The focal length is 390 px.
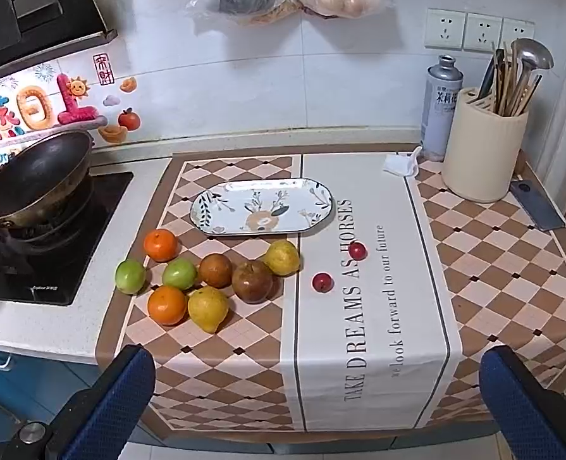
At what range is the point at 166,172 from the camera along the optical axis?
36.33 inches

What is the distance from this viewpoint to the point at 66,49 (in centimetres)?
67.9

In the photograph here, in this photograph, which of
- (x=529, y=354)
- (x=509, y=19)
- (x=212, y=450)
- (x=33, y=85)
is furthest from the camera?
(x=212, y=450)

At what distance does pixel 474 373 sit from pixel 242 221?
504mm

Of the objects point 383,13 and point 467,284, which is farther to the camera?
point 383,13

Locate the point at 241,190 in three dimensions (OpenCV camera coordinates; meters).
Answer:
(-0.087, -0.082, 0.815)

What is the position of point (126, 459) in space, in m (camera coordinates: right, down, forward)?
(-0.565, 0.790, 1.114)

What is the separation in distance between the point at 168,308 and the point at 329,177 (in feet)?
1.47

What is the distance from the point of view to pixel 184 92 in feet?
2.83

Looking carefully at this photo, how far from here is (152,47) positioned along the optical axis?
30.67 inches

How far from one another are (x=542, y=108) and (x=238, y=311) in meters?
0.81

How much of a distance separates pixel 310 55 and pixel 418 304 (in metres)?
0.56

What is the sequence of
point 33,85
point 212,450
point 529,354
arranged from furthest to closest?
point 212,450 > point 33,85 > point 529,354

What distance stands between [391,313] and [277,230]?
25.9cm

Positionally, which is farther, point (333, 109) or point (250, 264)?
point (333, 109)

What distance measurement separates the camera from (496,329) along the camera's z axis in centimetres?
53.0

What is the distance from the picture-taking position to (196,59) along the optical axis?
31.66 inches

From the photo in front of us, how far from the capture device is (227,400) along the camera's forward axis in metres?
0.62

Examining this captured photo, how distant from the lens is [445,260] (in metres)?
0.64

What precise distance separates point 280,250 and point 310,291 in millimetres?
83

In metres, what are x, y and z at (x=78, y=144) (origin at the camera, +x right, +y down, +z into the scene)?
(-0.487, -0.200, 0.818)

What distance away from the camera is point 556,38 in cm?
67.1

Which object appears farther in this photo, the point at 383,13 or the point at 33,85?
the point at 33,85
